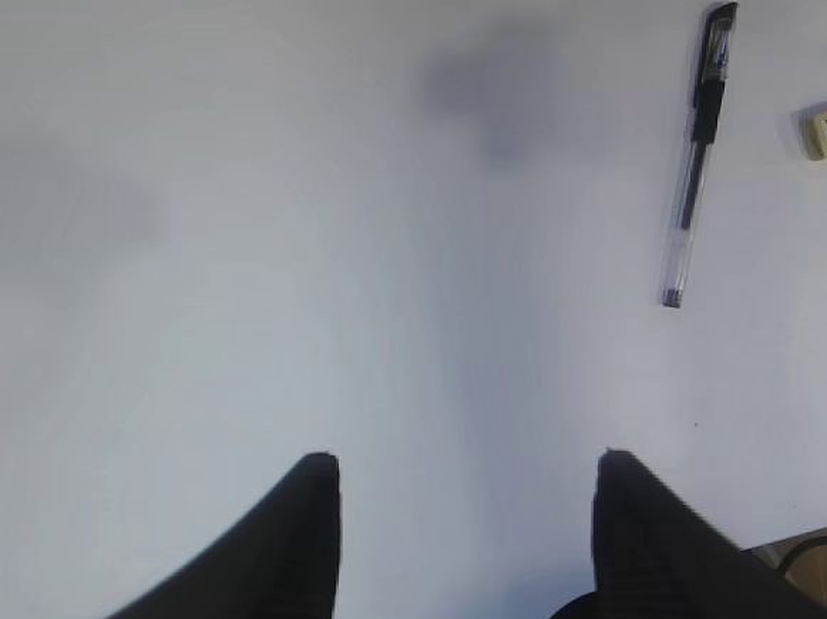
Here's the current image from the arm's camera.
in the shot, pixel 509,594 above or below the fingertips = below
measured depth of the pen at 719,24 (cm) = 34.5
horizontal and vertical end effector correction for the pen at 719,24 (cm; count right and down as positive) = (12.5, -8.3)
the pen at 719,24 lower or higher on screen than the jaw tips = higher
